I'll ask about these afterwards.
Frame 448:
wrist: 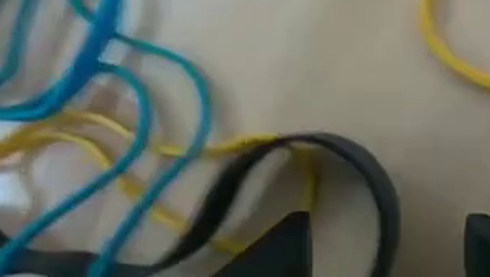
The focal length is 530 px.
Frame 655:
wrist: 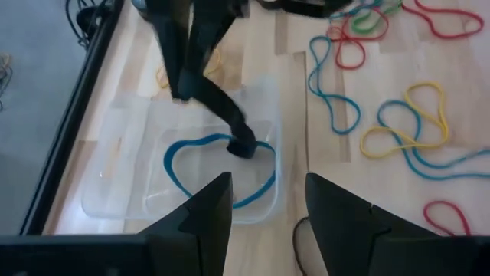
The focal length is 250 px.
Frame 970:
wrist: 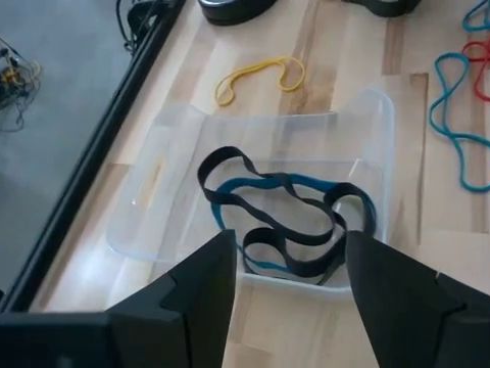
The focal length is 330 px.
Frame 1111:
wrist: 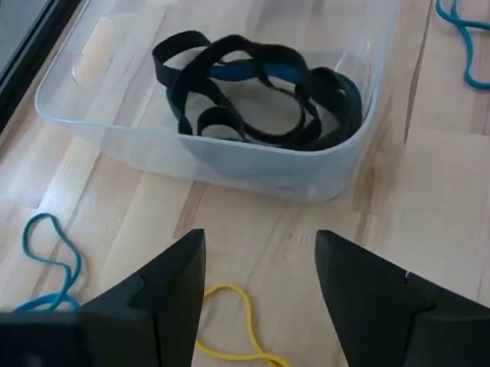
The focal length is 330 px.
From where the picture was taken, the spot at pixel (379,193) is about 20.3 centimeters away.
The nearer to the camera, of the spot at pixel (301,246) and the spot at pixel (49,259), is the spot at pixel (301,246).
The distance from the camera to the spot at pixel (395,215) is 19.5 centimeters.
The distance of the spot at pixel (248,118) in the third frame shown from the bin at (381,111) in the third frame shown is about 13.7 centimeters.
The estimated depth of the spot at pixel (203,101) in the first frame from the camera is 13.6 centimeters.
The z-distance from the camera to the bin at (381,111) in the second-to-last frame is 30.2 centimeters.
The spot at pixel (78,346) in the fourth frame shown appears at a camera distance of 3.5 centimeters.
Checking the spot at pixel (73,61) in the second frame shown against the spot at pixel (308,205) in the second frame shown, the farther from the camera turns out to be the spot at pixel (73,61) in the second frame shown.
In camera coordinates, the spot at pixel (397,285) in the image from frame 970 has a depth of 7.1 centimeters.
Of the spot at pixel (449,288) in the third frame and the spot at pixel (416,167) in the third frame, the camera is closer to the spot at pixel (449,288) in the third frame.
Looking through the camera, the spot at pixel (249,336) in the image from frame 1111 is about 18.9 centimeters away.
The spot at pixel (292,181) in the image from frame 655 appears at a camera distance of 27.1 centimeters.
